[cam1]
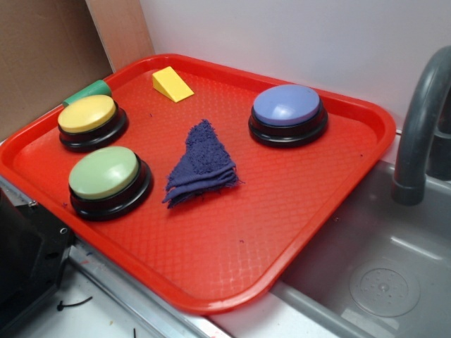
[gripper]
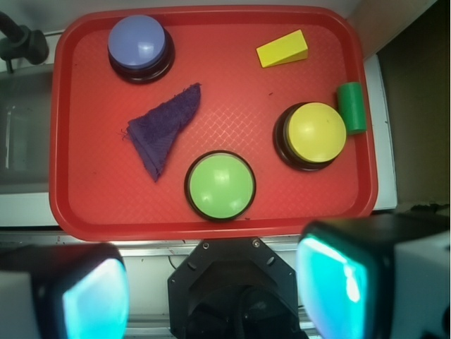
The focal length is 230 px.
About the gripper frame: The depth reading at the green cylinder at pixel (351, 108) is 12.1 inches.
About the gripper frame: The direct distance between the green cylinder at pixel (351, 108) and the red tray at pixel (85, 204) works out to 15.2 inches.
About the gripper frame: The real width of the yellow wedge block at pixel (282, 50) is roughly 1.4 inches.
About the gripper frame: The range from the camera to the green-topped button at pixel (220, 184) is 10.9 inches.
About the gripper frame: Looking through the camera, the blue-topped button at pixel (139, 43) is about 11.7 inches away.
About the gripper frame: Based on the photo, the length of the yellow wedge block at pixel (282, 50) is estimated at 2.8 inches.
